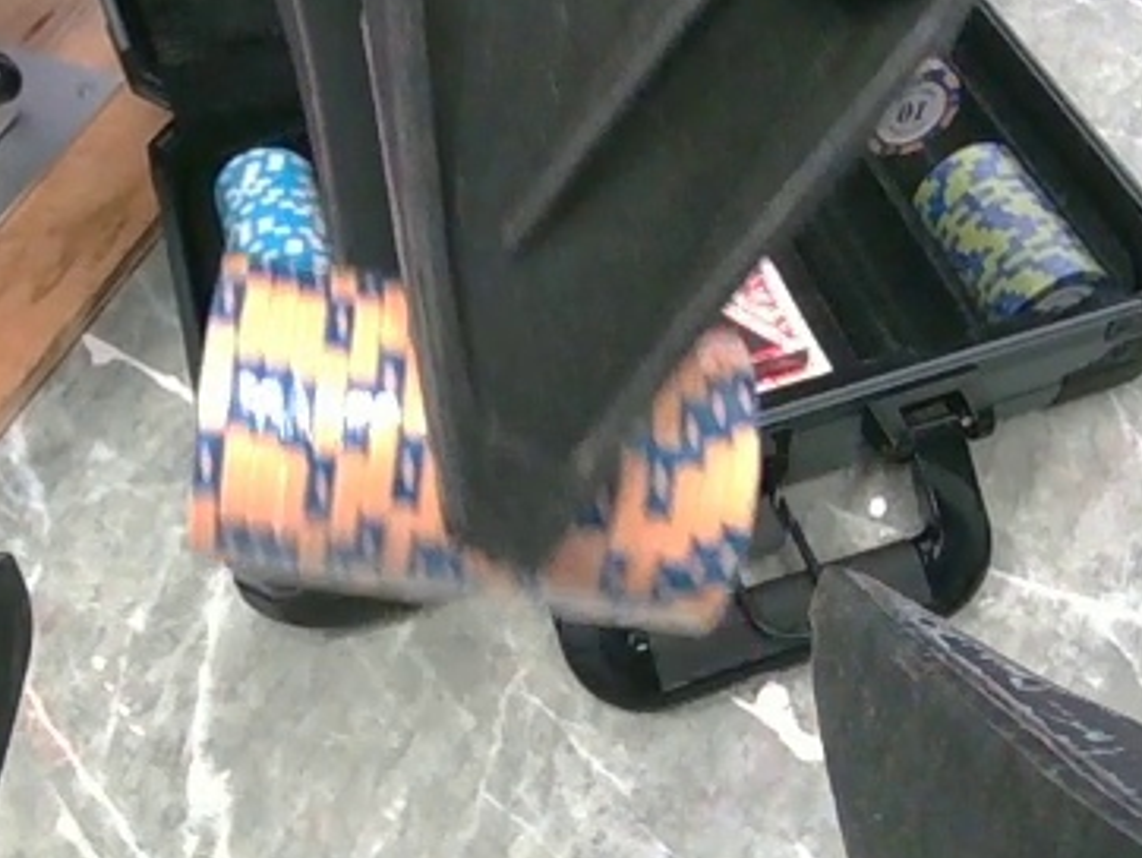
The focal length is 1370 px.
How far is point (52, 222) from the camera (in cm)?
56.1
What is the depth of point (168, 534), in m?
0.481
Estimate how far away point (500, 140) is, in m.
0.145
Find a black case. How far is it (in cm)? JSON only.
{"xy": [941, 373], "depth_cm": 41.7}
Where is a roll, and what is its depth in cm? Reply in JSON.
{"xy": [1017, 253], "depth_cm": 44.4}
